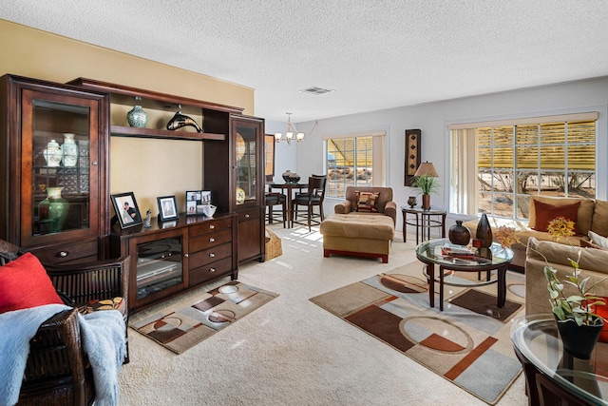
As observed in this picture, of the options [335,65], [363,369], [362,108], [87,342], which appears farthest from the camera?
[362,108]

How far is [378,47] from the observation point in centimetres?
301

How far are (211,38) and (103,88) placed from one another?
99cm

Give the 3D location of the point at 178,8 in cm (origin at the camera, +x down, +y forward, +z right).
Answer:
(-138, 229, -89)

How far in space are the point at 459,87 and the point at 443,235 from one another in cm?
226

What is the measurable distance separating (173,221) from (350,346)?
202cm

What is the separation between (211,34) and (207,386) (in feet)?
8.66

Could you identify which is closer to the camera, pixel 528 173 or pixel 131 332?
pixel 131 332

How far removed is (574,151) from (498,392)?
402 cm

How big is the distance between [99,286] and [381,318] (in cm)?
209

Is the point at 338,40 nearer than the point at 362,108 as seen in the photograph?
Yes

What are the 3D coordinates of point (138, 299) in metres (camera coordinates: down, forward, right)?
(0.81, 2.69, -1.38)

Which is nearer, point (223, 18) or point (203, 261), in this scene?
point (223, 18)

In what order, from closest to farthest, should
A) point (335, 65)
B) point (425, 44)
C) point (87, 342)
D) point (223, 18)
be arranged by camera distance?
point (87, 342) < point (223, 18) < point (425, 44) < point (335, 65)

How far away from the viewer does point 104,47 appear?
9.80 ft

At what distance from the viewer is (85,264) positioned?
2029 millimetres

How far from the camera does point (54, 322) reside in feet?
4.16

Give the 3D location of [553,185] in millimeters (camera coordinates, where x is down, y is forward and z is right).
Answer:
(-243, 4594, 3538)

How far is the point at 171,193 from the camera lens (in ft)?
11.8

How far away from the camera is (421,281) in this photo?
3.55 metres

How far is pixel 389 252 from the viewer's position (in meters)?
4.64

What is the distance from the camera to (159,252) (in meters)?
2.89

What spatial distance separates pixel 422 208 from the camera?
514 cm
